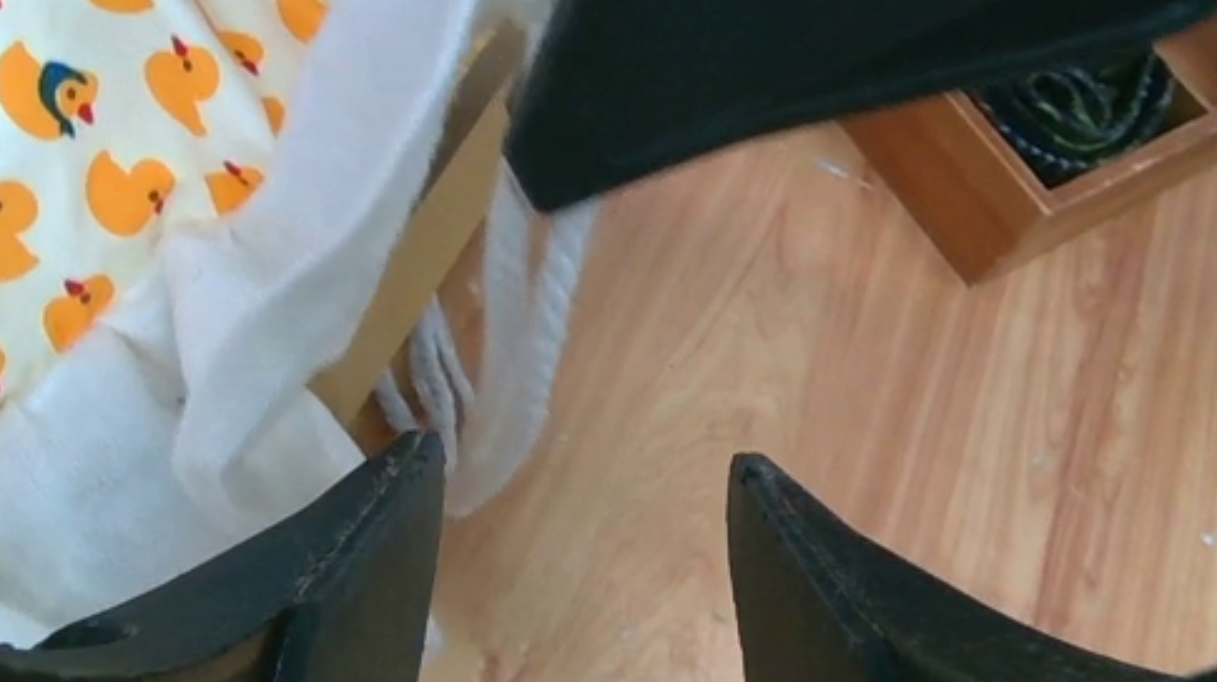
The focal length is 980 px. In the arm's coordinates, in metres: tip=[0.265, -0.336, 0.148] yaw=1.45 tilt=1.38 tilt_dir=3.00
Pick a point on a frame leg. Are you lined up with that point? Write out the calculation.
Frame leg: pixel (442, 221)
Where the gripper would land if lowered straight down: (527, 646)
Gap right in the picture ≈ -0.030 m
Gap up in the picture ≈ 0.081 m
Picture right, in the arm's axes = (cos(yaw), sin(yaw)) = (cos(1.45), sin(1.45)) = (0.121, 0.993)
Picture up, in the arm's axes = (-sin(yaw), cos(yaw)) = (-0.993, 0.121)
Move = gap right × picture right + gap up × picture up = -0.030 × (0.121, 0.993) + 0.081 × (-0.993, 0.121) = (-0.084, -0.020) m
Target = tip + move = (0.265, -0.336) + (-0.084, -0.020) = (0.181, -0.356) m
Length of the move = √((-0.084)² + (-0.020)²) = 0.086 m
Lined up (within 0.02 m)? 0.086 ≥ 0.02, so no
